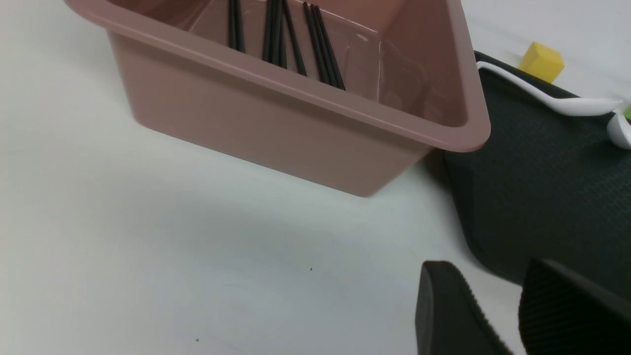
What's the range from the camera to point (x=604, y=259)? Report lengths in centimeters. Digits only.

33.6

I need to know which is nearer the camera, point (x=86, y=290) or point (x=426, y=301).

point (x=426, y=301)

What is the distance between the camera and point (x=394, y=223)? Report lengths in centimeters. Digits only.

29.2

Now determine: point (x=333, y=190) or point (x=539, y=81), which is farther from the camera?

point (x=539, y=81)

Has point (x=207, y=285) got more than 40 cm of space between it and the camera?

Nope.

